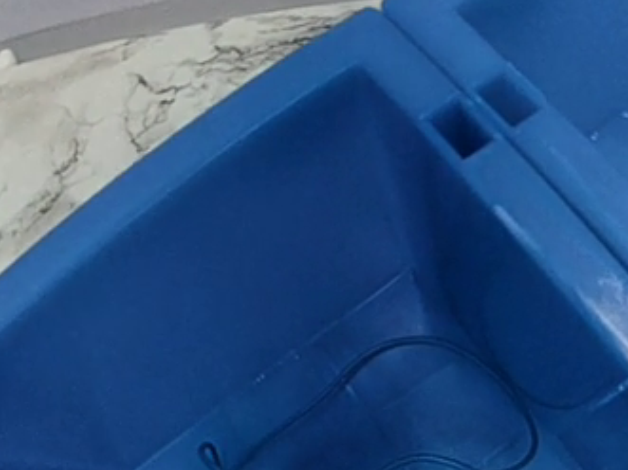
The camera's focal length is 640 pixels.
Question: Given pixel x=213, y=433 and pixel x=205, y=8, return the one farther from the camera.
Answer: pixel x=205, y=8

Question: Guess how far pixel x=367, y=266 is from the lens. Roughly is fine.
Answer: approximately 20 centimeters

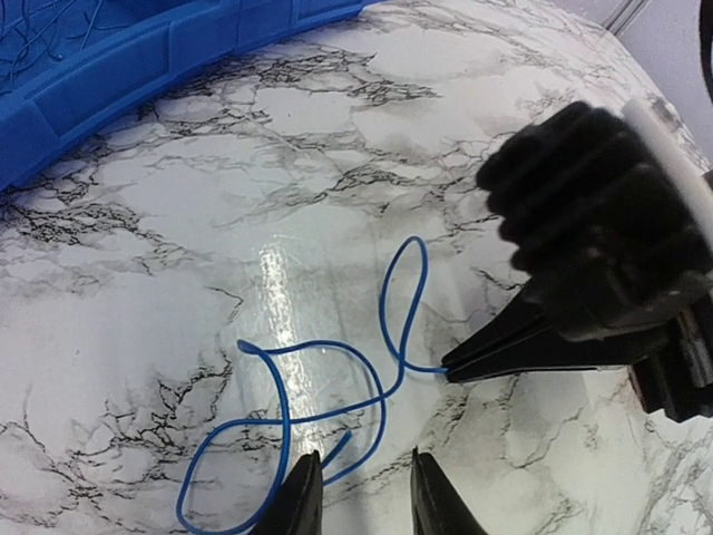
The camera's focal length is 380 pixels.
Question: Given pixel x=534, y=103 and pixel x=77, y=162, return the one farther from the camera.
Answer: pixel x=534, y=103

Question: Guess how far pixel x=591, y=22 is from the lens. Roughly is fine.
Answer: approximately 50 centimeters

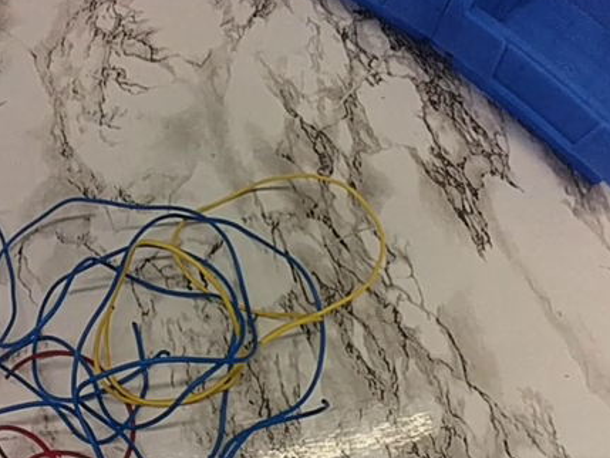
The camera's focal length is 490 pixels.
Question: Guess how far pixel x=498, y=414 is from the lens. Roughly is fine.
Answer: approximately 21 centimeters

